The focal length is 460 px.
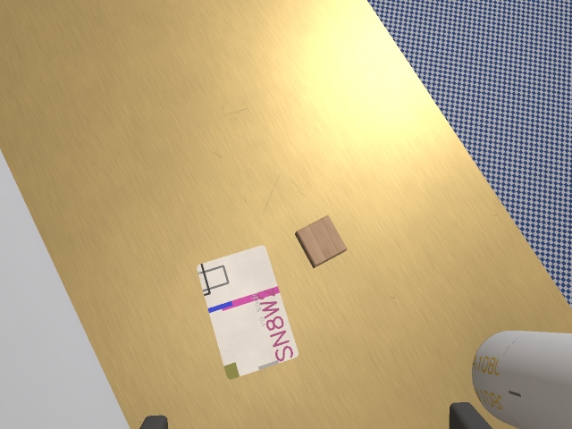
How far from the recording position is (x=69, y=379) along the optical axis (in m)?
0.323

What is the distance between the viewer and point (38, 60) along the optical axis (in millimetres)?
372

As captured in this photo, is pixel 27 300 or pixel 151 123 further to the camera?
pixel 151 123

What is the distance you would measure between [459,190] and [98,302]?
0.953ft

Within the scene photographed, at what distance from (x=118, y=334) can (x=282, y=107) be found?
21.5 centimetres

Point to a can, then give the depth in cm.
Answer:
(570, 381), 23.2 cm

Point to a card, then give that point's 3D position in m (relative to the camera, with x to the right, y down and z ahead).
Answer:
(247, 312), at (-0.029, 0.072, 0.337)

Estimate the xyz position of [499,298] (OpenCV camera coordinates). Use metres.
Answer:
(0.163, 0.065, 0.351)

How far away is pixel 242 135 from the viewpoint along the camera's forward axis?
368 millimetres

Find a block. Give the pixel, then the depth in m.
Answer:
(320, 241), 0.338 m

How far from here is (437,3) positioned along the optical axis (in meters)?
1.110

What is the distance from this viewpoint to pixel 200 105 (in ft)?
1.218

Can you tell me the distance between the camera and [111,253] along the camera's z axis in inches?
13.45

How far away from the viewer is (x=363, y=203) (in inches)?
14.24

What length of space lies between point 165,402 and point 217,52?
276 mm

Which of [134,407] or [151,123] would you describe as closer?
[134,407]

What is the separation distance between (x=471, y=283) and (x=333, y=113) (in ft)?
0.567

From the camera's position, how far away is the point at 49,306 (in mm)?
333

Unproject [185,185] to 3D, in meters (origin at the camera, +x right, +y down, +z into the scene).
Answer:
(-0.078, -0.023, 0.356)
